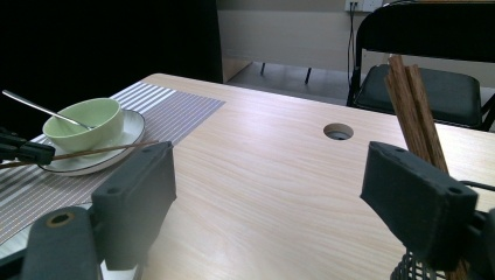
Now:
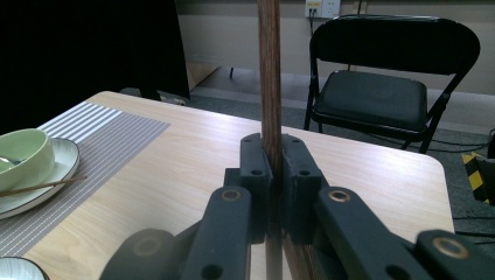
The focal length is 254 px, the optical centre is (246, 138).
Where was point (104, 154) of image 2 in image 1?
[165, 126]
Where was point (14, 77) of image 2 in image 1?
[67, 65]
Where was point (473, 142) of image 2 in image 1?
out of view
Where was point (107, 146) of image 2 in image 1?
[167, 119]
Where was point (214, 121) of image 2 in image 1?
[268, 100]
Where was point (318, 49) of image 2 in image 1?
[365, 39]
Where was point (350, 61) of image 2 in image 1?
[401, 50]
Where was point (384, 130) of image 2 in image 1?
hidden
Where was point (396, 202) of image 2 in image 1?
[474, 177]
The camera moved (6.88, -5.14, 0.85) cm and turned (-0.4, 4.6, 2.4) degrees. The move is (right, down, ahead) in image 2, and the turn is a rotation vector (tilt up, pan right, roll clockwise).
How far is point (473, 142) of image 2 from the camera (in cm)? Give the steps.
Match in image 1: out of view, so can't triangulate
Estimated depth ≈ 136.3 cm
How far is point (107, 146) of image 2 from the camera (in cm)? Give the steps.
Match in image 1: (167, 119)
Lens distortion: small
Corrected for the turn = (167, 119) rotated by (0.4, -4.6, -2.4) degrees = (143, 120)
Parallax in x = 143 − 107 = 36 px
Pixels from centre = 143 − 246 = -103 px
Depth = (focal length × move right − pixels from centre × move ahead) / parallax = (254 × 6.88 − (-103) × 0.85) / 36 = (1747.52 − (-87.55)) / 36 = 1835.07 / 36 = 51.0 cm
